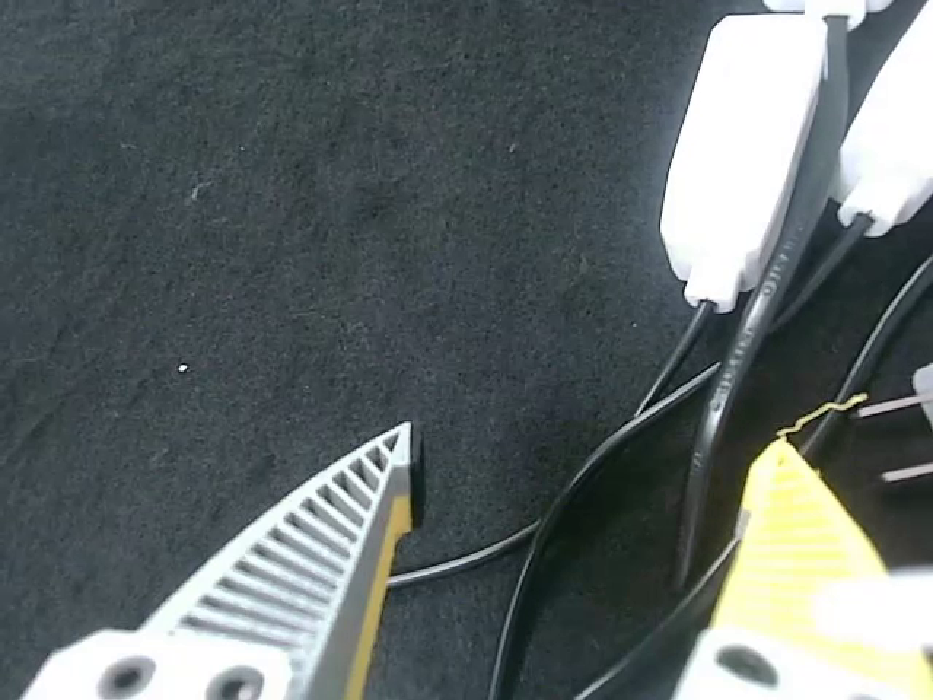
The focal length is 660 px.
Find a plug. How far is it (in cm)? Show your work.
Position in the image: (750, 113)
Endpoints: (677, 139), (795, 173)
Span in pixels = sqrt((795 - 677)^2 + (173 - 139)^2) = 123 px
Real span: about 2.2 cm
Distance from the camera = focal length * real span / span in pixels = 660 * 2.2 / 123 = 11.8 cm
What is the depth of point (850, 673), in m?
0.07
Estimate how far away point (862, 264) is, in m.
0.14
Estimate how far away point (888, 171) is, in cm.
12.6
